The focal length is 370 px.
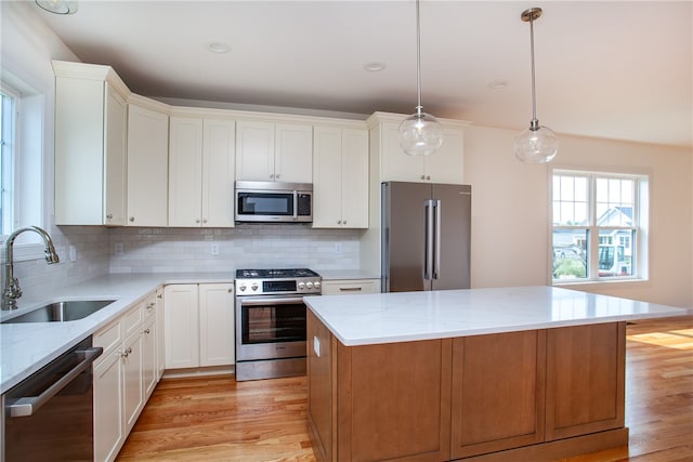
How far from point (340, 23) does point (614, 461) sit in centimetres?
306

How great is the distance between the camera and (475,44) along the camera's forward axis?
264 cm

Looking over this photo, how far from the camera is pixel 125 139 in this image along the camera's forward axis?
121 inches

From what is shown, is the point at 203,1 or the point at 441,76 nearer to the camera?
the point at 203,1

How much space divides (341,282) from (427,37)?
2133 mm

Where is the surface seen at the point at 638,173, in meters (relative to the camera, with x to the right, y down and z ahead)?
(4.32, -0.85, 5.55)

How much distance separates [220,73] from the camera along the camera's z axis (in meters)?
3.12

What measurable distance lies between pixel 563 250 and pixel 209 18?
5103mm

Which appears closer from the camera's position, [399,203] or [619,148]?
[399,203]

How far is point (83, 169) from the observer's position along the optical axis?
264cm

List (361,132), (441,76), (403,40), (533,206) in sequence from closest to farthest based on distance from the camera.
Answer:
(403,40) < (441,76) < (361,132) < (533,206)

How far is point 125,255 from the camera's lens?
3611mm

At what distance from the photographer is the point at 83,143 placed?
2641mm

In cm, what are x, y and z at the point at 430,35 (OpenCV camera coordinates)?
(56, -132, 252)

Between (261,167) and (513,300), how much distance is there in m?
2.49

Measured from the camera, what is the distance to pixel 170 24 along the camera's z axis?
7.85ft

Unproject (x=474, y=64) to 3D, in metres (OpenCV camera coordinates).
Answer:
(1.01, -1.32, 2.96)

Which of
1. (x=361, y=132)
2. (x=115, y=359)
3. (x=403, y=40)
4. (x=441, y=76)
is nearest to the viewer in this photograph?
(x=115, y=359)

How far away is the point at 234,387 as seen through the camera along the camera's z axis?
10.2 feet

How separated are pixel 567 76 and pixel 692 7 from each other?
98cm

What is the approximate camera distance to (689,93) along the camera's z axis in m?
3.60

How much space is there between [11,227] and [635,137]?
6836mm
